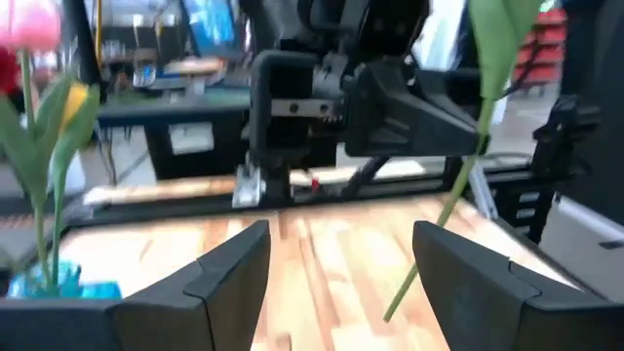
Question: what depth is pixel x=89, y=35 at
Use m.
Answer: 0.815 m

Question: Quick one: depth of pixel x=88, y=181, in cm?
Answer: 277.1 cm

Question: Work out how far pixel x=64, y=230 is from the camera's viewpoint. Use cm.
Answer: 53.0 cm

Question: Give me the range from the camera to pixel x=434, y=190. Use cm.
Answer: 63.5 cm

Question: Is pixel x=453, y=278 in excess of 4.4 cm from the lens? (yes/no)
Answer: Yes

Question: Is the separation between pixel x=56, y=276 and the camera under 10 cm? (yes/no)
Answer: No

